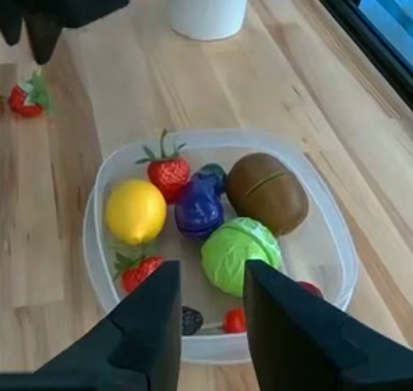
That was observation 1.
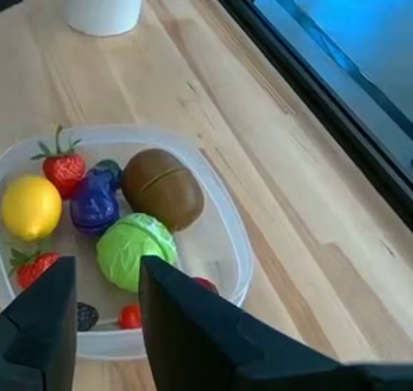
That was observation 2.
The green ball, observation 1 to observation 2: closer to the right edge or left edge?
Left edge.

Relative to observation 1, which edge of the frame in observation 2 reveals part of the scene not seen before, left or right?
Right.

